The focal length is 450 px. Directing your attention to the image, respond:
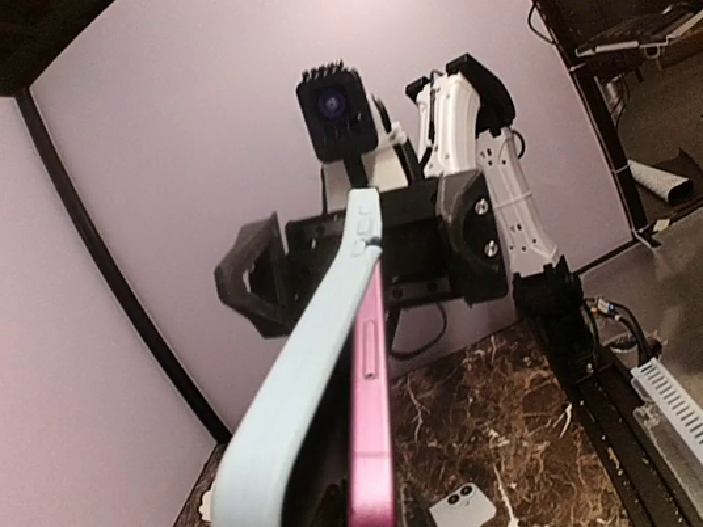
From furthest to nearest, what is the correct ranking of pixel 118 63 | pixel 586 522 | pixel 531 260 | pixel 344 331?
pixel 118 63, pixel 531 260, pixel 586 522, pixel 344 331

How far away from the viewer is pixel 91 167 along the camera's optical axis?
0.85m

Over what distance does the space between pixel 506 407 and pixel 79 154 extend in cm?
96.5

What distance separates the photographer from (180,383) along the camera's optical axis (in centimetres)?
96.0

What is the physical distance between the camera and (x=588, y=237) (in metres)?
0.78

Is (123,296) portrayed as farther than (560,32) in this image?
Yes

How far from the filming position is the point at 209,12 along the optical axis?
2.404ft

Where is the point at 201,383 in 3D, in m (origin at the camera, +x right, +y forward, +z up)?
(-0.350, 0.985, -0.278)

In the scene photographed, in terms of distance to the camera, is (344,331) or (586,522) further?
(586,522)

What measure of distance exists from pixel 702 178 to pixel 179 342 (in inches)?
124.92

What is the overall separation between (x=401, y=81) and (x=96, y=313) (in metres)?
0.75

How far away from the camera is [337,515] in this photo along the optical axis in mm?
75

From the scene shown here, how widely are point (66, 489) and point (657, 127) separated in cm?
492.7

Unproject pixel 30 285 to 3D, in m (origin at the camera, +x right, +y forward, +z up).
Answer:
(-0.601, 0.696, -0.041)

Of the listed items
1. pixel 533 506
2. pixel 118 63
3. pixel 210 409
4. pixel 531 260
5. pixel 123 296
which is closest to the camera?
pixel 533 506

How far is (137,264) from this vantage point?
911 mm

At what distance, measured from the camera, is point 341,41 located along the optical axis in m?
0.73

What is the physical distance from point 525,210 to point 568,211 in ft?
0.99

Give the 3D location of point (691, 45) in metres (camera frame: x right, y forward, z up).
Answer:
(4.948, 4.707, 3.199)

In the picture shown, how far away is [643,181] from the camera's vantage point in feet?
9.19

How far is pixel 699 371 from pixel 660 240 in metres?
0.38

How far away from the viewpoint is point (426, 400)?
705 mm

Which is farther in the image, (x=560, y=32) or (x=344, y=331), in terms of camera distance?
(x=560, y=32)
